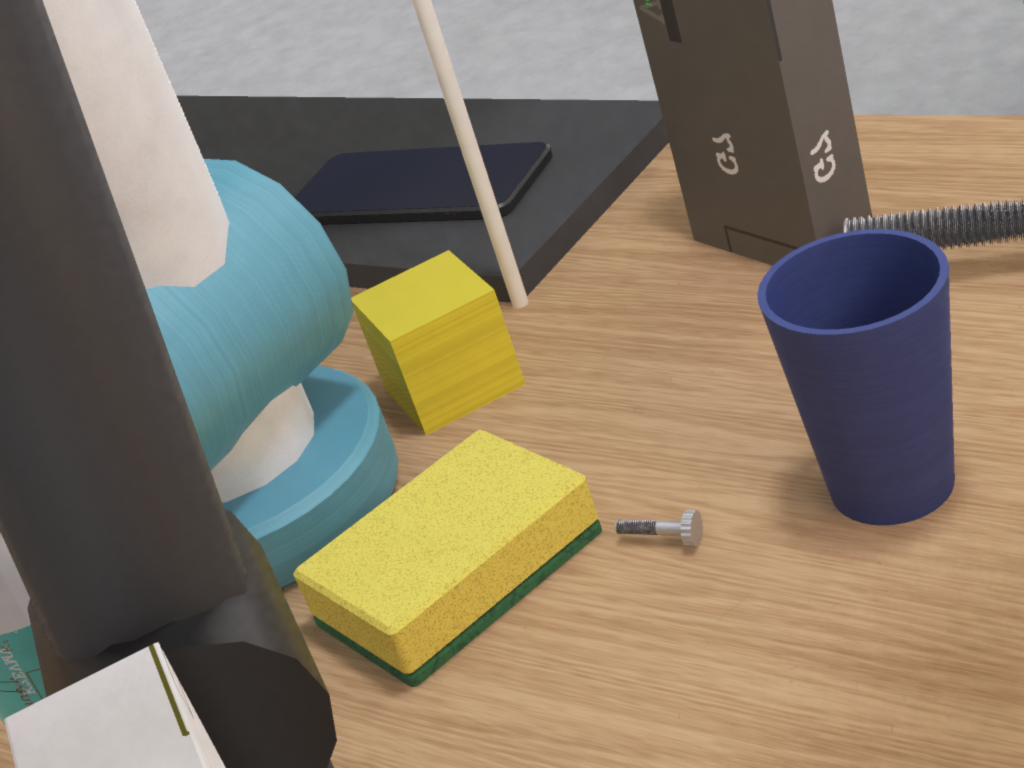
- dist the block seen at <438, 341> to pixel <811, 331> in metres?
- 0.219m
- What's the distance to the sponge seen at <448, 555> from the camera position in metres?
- 0.638m
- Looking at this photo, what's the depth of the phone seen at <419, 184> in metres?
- 0.929m
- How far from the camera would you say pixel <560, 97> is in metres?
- 3.205m
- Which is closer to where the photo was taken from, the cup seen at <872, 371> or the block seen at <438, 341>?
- The cup
